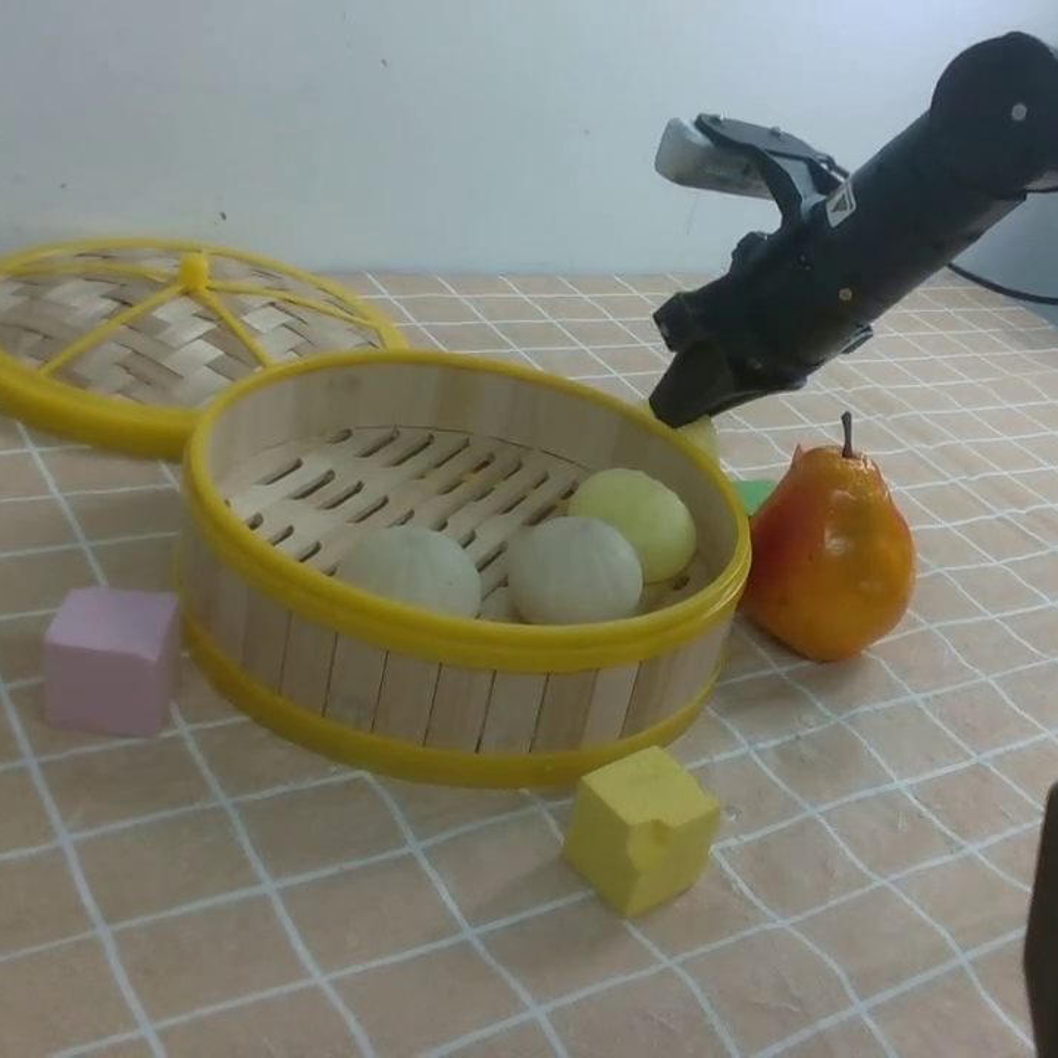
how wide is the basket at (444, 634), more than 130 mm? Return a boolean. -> True
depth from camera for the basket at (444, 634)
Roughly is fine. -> The depth is 0.42 m.
